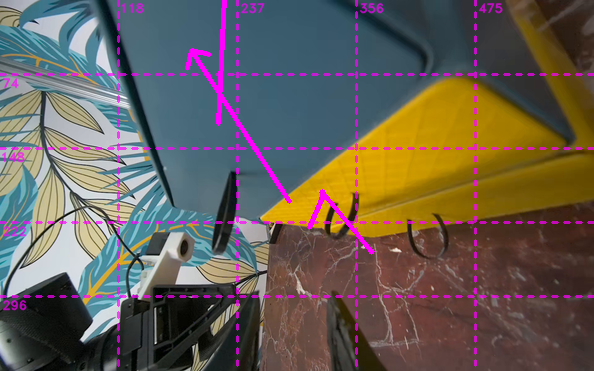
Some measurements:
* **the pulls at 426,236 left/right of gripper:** right
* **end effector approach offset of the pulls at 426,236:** 9.7 centimeters
